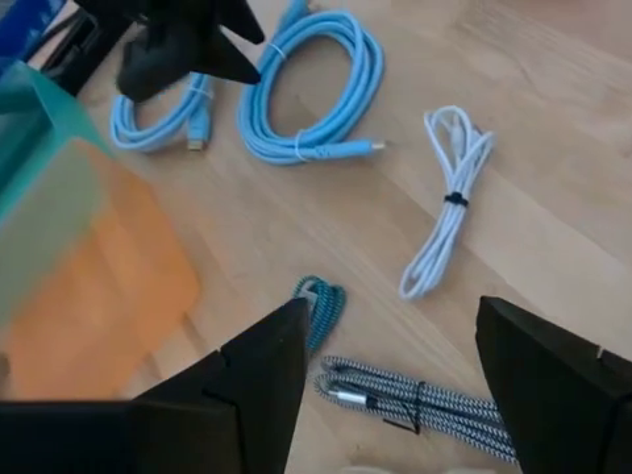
<question>Which of the spot at pixel column 303, row 204 and the spot at pixel column 423, row 287 is at the front, depth-wise?</question>
<answer>spot at pixel column 423, row 287</answer>
<question>How far is the spot at pixel column 619, row 221 from where the picture was taken? Use metres. Number only.</question>
<answer>0.216</answer>
<question>Depth reading at the spot at pixel column 518, row 100? Use metres. Number only.</question>
<answer>0.263</answer>
<question>How much distance separates the camera from the spot at pixel column 591, row 274? Use metres. Number only.</question>
<answer>0.216</answer>
